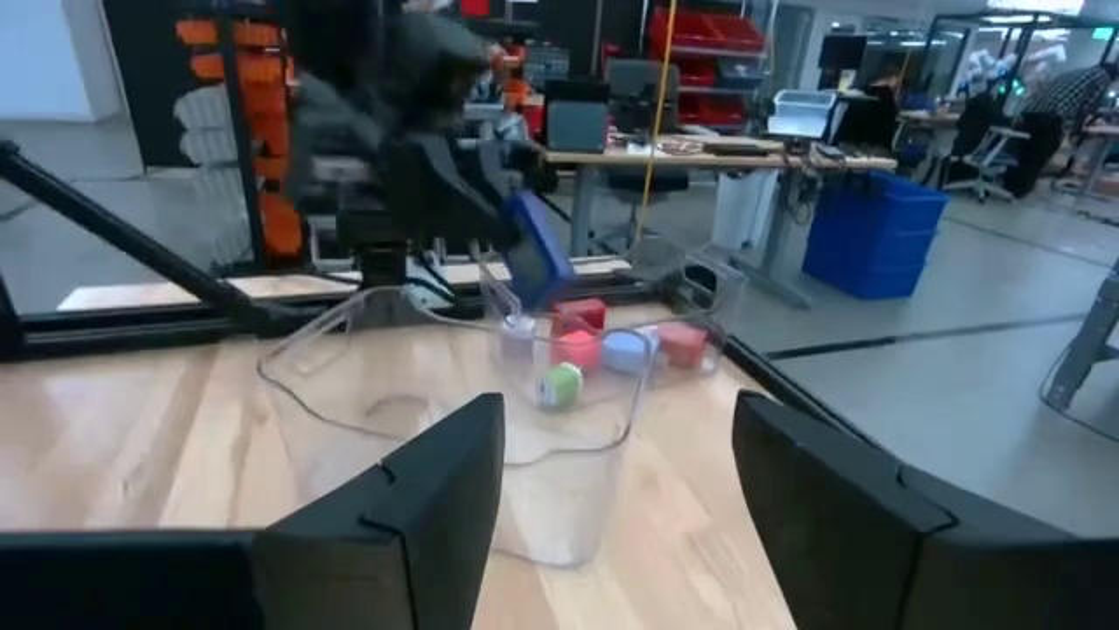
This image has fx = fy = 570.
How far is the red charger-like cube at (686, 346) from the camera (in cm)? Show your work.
True size ≈ 4.7 cm
Endpoints: (660, 340), (703, 350)
Apparent size = sqrt((703 - 660)^2 + (350 - 340)^2) = 44 px
Distance = focal length * true size / apparent size = 570 * 4.7 / 44 = 60.9 cm
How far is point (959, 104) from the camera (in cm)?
489.5
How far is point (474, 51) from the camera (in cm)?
33.9
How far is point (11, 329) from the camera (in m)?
0.530
